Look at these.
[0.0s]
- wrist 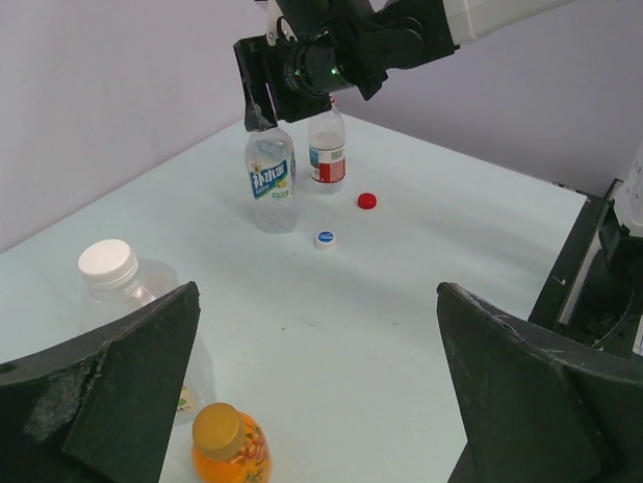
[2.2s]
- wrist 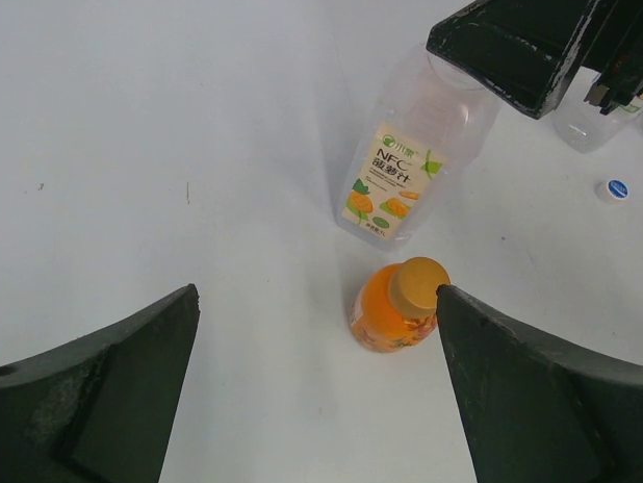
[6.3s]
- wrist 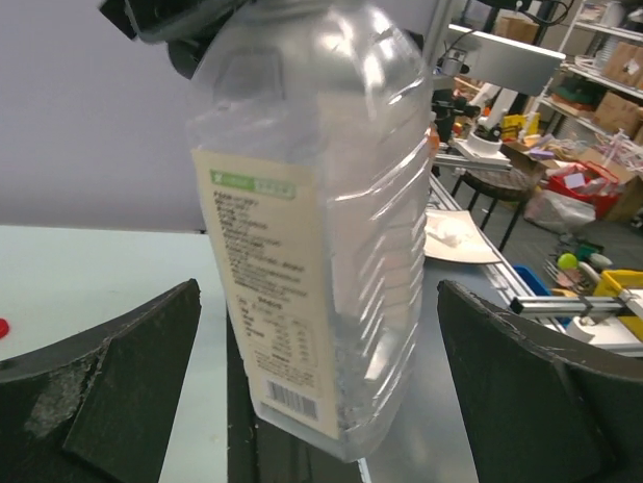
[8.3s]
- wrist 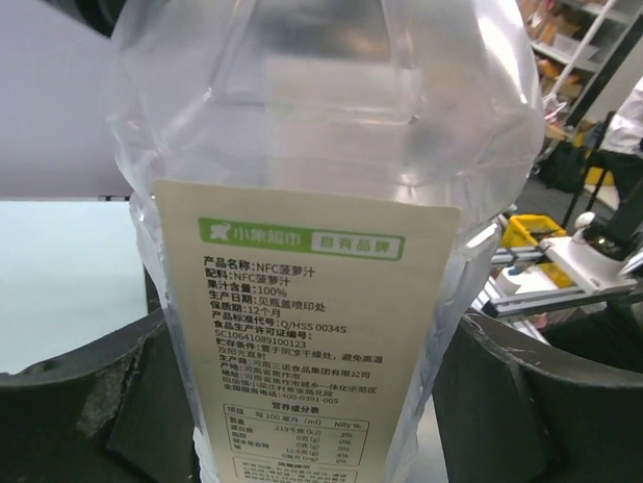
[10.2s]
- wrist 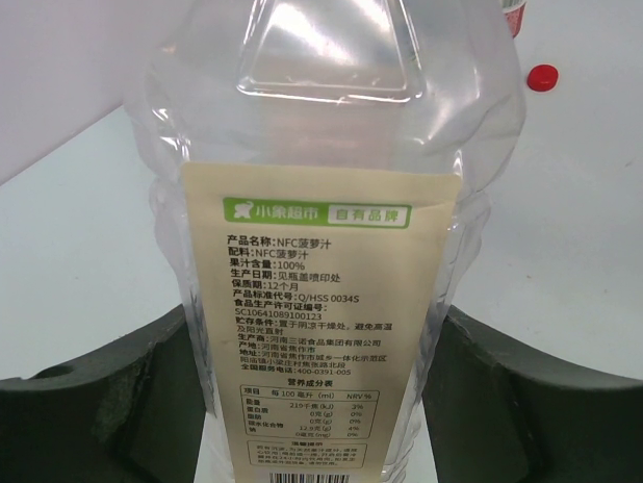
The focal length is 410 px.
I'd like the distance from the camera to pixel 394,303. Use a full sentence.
The camera's distance to pixel 394,303 comes out to 95 mm.
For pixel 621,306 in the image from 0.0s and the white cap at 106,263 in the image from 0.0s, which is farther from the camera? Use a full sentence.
For pixel 621,306 in the image from 0.0s versus the white cap at 106,263 in the image from 0.0s, the deeper object is pixel 621,306 in the image from 0.0s.
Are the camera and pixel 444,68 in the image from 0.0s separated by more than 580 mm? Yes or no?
Yes.
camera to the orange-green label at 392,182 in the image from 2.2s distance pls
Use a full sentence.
The orange-green label at 392,182 in the image from 2.2s has a depth from the camera of 313 mm.
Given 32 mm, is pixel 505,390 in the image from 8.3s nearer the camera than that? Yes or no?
No.
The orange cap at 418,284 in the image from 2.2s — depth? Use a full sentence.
The camera is separated from the orange cap at 418,284 in the image from 2.2s by 279 mm.
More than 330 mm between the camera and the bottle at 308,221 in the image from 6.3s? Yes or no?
No.
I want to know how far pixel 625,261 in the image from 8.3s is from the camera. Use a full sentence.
Pixel 625,261 in the image from 8.3s sits 829 mm from the camera.
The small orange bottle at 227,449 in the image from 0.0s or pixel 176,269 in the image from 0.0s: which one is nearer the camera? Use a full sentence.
Of the small orange bottle at 227,449 in the image from 0.0s and pixel 176,269 in the image from 0.0s, the camera is closer to the small orange bottle at 227,449 in the image from 0.0s.
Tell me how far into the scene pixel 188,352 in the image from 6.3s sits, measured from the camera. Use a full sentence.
The z-distance from the camera to pixel 188,352 in the image from 6.3s is 140 mm.
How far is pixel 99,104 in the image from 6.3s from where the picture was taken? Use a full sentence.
Pixel 99,104 in the image from 6.3s is at a depth of 688 mm.
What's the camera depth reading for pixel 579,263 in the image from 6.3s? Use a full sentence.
In camera coordinates, pixel 579,263 in the image from 6.3s has a depth of 2537 mm.
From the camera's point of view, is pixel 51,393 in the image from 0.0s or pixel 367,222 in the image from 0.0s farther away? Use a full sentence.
Between pixel 367,222 in the image from 0.0s and pixel 51,393 in the image from 0.0s, the more distant from the lens is pixel 367,222 in the image from 0.0s.
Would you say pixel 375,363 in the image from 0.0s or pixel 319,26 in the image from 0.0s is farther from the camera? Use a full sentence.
Of pixel 375,363 in the image from 0.0s and pixel 319,26 in the image from 0.0s, the one sitting further away is pixel 375,363 in the image from 0.0s.
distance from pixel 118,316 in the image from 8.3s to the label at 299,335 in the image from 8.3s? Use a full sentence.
distance from pixel 118,316 in the image from 8.3s to the label at 299,335 in the image from 8.3s is roughly 500 mm
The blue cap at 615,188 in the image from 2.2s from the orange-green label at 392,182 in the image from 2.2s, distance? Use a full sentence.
distance from the blue cap at 615,188 in the image from 2.2s to the orange-green label at 392,182 in the image from 2.2s is roughly 333 mm
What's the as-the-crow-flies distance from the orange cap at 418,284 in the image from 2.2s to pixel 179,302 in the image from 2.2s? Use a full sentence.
The distance of the orange cap at 418,284 in the image from 2.2s from pixel 179,302 in the image from 2.2s is about 188 mm.
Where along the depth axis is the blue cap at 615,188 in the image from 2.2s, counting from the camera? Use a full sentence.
The camera's distance to the blue cap at 615,188 in the image from 2.2s comes out to 474 mm.
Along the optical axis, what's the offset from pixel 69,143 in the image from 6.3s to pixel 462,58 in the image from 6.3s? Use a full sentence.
The depth of pixel 462,58 in the image from 6.3s minus the depth of pixel 69,143 in the image from 6.3s comes out to 277 mm.
